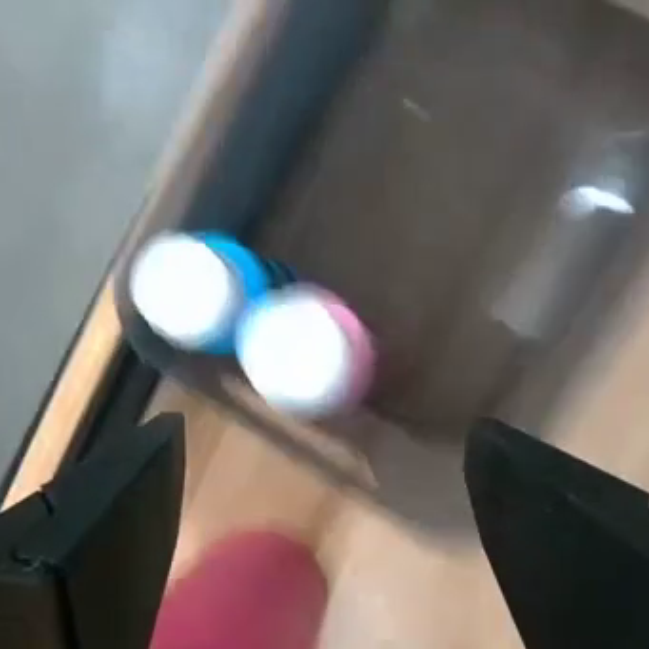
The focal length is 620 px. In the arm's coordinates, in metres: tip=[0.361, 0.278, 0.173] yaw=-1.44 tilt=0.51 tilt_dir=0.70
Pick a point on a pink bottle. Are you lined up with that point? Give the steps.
Pink bottle: pixel (303, 347)
Where the gripper would land: (402, 422)
Gap right in the image ≈ -0.014 m
Gap up in the image ≈ 0.023 m
Image right, in the arm's axes = (cos(yaw), sin(yaw)) = (cos(-1.44), sin(-1.44)) = (0.130, -0.991)
Image up, in the arm's axes = (-sin(yaw), cos(yaw)) = (0.991, 0.130)
Move = gap right × image right + gap up × image up = -0.014 × (0.130, -0.991) + 0.023 × (0.991, 0.130) = (0.021, 0.017) m
Goal = tip + move = (0.361, 0.278) + (0.021, 0.017) = (0.382, 0.295) m
Distance to move = √(0.021² + 0.017²) = 0.027 m
Lined up (within 0.02 m)? 0.027 ≥ 0.02, so no
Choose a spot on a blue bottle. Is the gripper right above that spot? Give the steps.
Blue bottle: pixel (200, 292)
Where the gripper would land: (402, 422)
Gap right in the image ≈ -0.040 m
Gap up in the image ≈ 0.038 m
Image right, in the arm's axes = (cos(yaw), sin(yaw)) = (cos(-1.44), sin(-1.44)) = (0.130, -0.991)
Image up, in the arm's axes = (-sin(yaw), cos(yaw)) = (0.991, 0.130)
Move = gap right × image right + gap up × image up = -0.040 × (0.130, -0.991) + 0.038 × (0.991, 0.130) = (0.032, 0.045) m
Goal = tip + move = (0.361, 0.278) + (0.032, 0.045) = (0.393, 0.323) m
Distance to move = √(0.032² + 0.045²) = 0.055 m
Lined up (within 0.02 m)? 0.055 ≥ 0.02, so no
